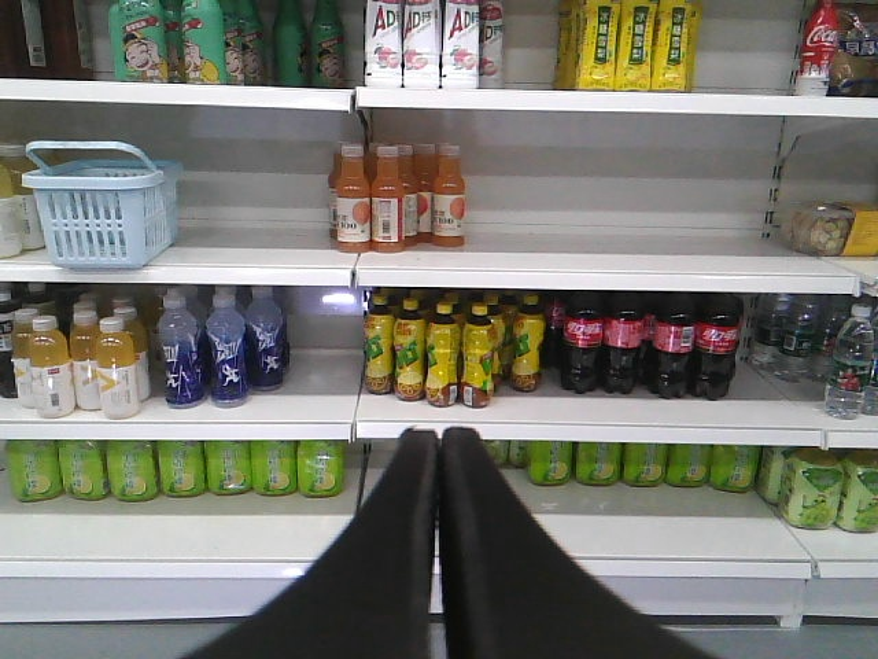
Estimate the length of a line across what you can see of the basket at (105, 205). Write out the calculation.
Actual size ≈ 24.4 cm
Opposite edges: (36, 205), (177, 205)
Apparent size = 177 − 36 = 141 px
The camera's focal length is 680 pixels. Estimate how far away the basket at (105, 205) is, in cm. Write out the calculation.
Distance from the camera = focal length × actual size / apparent size = 680 × 24.4 / 141 = 117.7 cm
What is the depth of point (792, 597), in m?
1.35
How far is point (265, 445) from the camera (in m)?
1.41
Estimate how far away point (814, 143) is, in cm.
145.2
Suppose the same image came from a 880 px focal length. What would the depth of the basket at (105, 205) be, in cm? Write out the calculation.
Distance from the camera = focal length × actual size / apparent size = 880 × 24.4 / 141 = 152.3 cm
